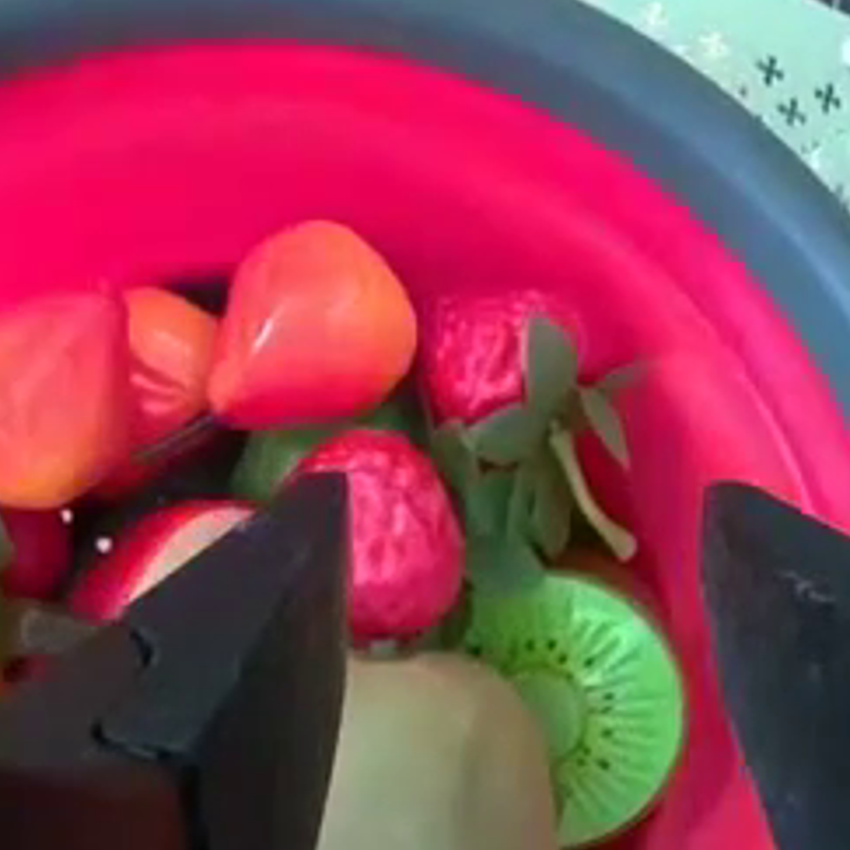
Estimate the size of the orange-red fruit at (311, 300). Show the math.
True span ≈ 3.1 cm
Edge pixels: (311, 222), (311, 421)
Span in the image = 421 - 222 = 199 px
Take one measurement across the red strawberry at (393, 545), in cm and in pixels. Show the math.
True span ≈ 3.1 cm
Edge pixels: (352, 430), (425, 631)
Span in the image = sqrt((425 - 352)^2 + (631 - 430)^2) = 214 px
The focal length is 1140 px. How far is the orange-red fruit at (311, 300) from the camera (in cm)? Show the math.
Distance = focal length * true span / span in the image = 1140 * 3.1 / 199 = 17.8 cm
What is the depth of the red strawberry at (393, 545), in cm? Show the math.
Distance = focal length * true span / span in the image = 1140 * 3.1 / 214 = 16.5 cm
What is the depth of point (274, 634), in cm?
7.3
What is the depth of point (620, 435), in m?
0.18
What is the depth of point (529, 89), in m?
0.16
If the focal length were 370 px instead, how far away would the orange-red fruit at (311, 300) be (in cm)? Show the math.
Distance = focal length * true span / span in the image = 370 * 3.1 / 199 = 5.8 cm
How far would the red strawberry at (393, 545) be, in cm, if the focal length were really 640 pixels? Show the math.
Distance = focal length * true span / span in the image = 640 * 3.1 / 214 = 9.3 cm
